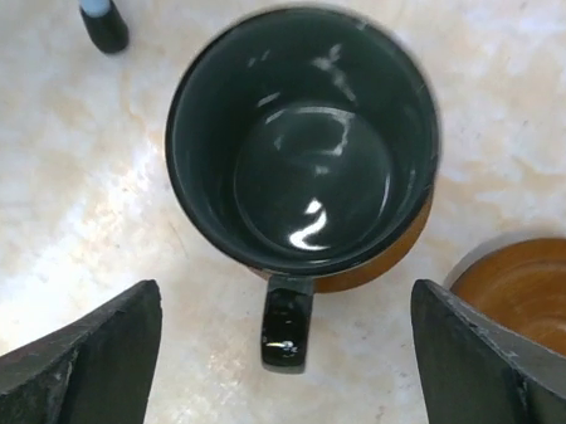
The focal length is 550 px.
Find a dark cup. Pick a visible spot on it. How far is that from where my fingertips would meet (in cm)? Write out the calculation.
Where the fingertips would meet: pixel (286, 290), depth ≈ 14.9 cm
Dark cup: pixel (306, 136), depth ≈ 25.7 cm
Forward = object depth - fingertip depth = 25.7 - 14.9 = 10.8 cm
Right of the fingertips ≈ 0.6 cm
Down from the fingertips ≈ -5.7 cm
Distance = sqrt(forward^2 + right^2 + down^2) = sqrt(10.8^2 + 0.6^2 + (-5.7)^2) = 12.2 cm
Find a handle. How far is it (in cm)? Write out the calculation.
Position in the image: (287, 305)
Opposite edges: (280, 372), (291, 277)
Apparent span = sqrt((291 - 280)^2 + (372 - 277)^2) = 96 px
Real span ≈ 3.3 cm
Depth = focal length * real span / apparent span = 550 * 3.3 / 96 = 18.9 cm
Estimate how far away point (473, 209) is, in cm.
26.4
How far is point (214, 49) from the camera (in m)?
0.18
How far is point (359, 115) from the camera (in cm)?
24.7
